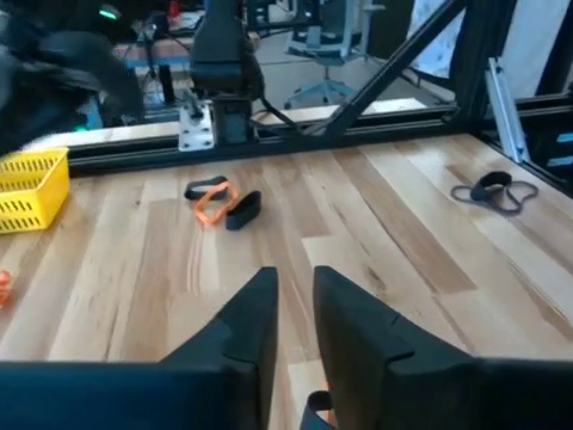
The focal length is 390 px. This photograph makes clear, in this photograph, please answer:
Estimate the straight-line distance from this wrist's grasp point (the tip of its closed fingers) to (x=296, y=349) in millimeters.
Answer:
197

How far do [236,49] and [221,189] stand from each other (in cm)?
17.2

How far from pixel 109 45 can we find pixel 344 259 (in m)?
0.27

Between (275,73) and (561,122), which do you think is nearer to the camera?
(561,122)

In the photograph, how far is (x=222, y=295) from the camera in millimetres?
337

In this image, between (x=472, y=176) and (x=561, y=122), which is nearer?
(x=472, y=176)

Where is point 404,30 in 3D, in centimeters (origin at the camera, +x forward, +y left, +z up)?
(353.0, -105.0, 165.4)

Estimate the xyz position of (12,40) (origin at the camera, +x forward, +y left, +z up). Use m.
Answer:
(0.231, 0.172, 0.110)

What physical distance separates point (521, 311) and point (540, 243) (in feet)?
0.34

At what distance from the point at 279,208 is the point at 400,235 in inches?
5.38

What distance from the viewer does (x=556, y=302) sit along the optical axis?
0.33 m

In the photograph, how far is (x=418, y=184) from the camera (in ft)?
1.61

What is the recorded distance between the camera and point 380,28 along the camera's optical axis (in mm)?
3521

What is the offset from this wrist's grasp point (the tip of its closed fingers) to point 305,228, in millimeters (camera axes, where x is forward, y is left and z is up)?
(307, -16, 5)

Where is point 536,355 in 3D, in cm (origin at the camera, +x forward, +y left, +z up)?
(28.4, -17.9, -10.1)

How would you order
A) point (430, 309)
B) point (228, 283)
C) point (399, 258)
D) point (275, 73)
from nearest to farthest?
point (430, 309) → point (228, 283) → point (399, 258) → point (275, 73)

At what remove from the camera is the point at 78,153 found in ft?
1.83

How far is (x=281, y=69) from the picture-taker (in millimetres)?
3327

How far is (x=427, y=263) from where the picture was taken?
368 mm

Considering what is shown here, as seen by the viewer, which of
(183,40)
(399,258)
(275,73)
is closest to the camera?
(399,258)

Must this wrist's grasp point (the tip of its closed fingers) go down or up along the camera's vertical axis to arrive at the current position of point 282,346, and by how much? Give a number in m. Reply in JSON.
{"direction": "down", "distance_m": 0.080}

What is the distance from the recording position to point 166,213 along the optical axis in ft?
1.47

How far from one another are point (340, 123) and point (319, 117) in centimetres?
11.1

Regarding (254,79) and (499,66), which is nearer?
(254,79)

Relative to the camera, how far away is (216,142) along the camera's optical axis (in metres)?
0.55

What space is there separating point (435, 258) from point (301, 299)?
5.41 inches

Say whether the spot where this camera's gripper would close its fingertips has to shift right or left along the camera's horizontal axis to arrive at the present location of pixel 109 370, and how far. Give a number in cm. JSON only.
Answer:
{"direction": "left", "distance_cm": 1.9}
